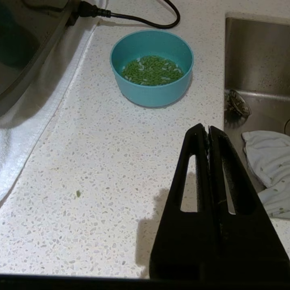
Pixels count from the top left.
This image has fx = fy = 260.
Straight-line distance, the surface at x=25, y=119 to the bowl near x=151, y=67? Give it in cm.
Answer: Approximately 18.0cm
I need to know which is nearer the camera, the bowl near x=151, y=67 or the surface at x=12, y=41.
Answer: The surface at x=12, y=41
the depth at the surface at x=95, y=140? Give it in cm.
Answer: Approximately 33.2cm
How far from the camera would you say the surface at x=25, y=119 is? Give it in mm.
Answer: Approximately 343mm
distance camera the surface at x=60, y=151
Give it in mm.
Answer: Approximately 326mm
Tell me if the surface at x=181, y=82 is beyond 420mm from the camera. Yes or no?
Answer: No
